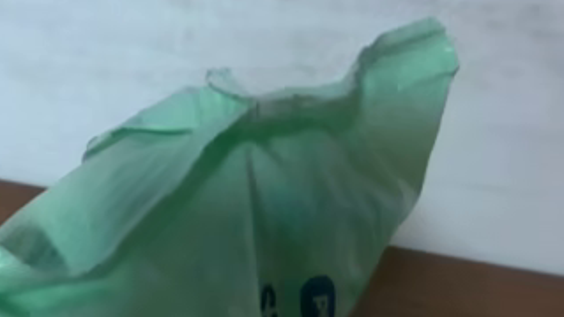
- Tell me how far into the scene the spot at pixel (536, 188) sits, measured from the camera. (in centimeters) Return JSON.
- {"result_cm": 26.5}
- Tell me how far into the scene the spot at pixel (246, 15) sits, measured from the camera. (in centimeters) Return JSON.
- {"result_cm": 22.3}
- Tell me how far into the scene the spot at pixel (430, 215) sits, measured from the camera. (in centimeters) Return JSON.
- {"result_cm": 28.6}
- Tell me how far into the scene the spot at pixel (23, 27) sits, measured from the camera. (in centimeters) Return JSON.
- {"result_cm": 23.8}
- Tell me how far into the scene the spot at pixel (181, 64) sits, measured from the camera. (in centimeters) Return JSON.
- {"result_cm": 24.2}
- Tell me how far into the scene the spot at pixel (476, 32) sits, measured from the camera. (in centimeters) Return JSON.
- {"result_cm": 21.9}
